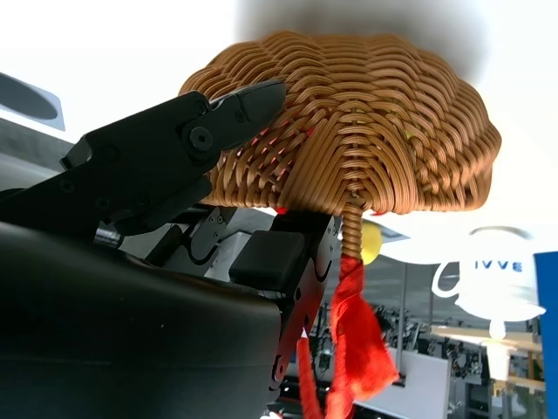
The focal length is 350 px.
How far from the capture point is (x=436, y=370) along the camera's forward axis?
4.602ft

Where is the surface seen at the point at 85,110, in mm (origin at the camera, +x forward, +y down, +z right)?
(377, -112, -217)

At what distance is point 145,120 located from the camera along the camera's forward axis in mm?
93

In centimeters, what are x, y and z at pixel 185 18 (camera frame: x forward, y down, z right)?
(23.2, -13.1, -6.5)

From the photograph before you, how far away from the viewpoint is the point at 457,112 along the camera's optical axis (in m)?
0.162

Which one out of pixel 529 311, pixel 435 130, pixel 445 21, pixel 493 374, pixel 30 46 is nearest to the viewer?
pixel 435 130

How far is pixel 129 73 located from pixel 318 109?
22.0 centimetres

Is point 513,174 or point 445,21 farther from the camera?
point 513,174

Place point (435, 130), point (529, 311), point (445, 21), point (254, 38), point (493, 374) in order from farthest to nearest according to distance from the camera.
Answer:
1. point (493, 374)
2. point (529, 311)
3. point (254, 38)
4. point (445, 21)
5. point (435, 130)

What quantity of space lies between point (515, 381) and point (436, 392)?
0.310 metres

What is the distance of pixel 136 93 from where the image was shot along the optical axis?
326 millimetres

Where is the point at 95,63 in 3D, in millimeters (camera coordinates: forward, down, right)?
(296, -129, -162)

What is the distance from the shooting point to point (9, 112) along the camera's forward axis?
418 mm

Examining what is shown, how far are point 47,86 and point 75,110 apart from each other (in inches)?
1.48

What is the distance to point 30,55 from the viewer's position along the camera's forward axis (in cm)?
30.6

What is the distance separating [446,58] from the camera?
0.722ft

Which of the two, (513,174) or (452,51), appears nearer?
(452,51)

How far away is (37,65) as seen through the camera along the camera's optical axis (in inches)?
12.51

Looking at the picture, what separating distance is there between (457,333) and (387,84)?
137.1 cm

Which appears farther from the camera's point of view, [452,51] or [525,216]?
[525,216]

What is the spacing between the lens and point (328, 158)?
0.157 metres

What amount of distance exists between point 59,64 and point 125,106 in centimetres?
6.5

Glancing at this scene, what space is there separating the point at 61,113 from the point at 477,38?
41.9 centimetres
